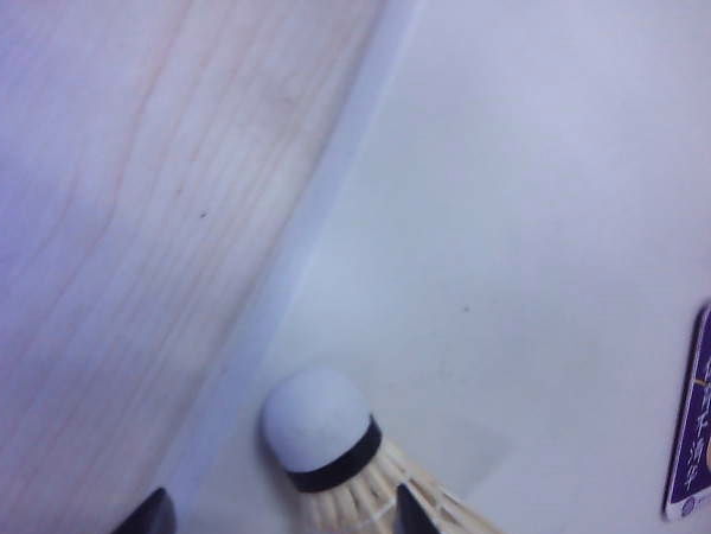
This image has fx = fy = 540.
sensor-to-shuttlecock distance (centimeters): 13
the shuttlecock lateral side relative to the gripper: right
